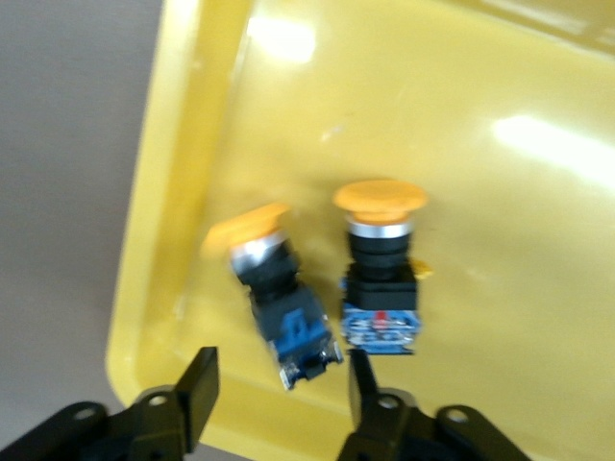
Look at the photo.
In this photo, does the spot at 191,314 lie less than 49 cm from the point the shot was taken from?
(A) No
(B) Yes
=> B
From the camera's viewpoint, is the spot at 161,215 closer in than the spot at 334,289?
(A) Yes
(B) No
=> A
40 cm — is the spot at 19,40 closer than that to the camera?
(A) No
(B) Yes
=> B
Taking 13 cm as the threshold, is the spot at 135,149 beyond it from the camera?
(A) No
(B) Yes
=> B
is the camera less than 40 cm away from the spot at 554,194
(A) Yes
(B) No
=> A
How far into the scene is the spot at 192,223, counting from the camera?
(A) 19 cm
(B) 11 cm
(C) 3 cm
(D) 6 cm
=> A
